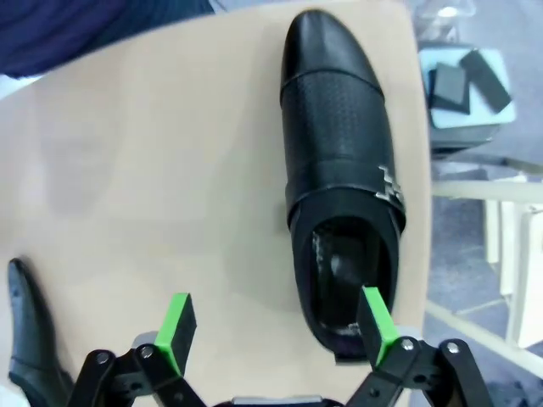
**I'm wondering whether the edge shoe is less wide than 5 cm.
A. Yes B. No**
B

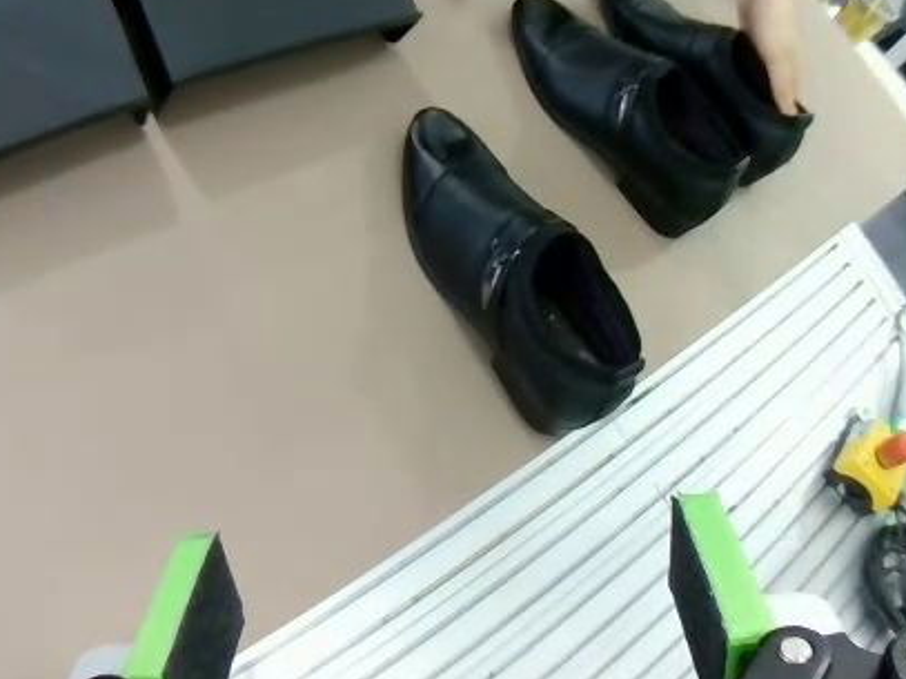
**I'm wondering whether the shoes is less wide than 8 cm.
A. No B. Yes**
A

